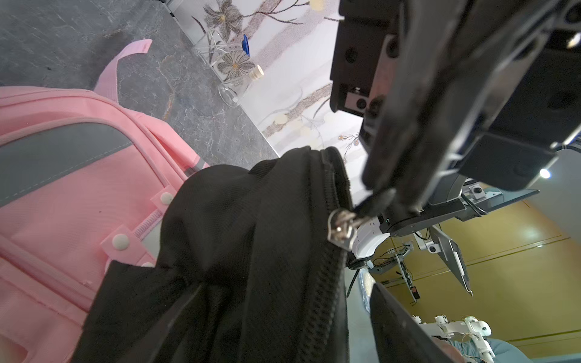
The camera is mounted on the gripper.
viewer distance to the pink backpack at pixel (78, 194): 6 inches
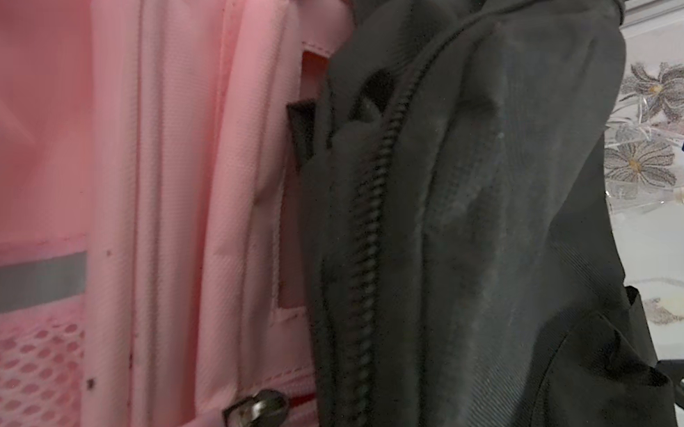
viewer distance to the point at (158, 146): 4 inches
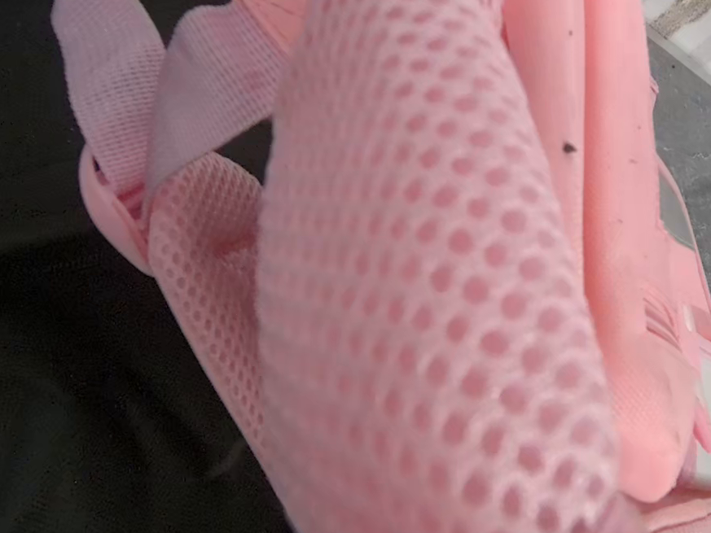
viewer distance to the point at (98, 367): 8 inches
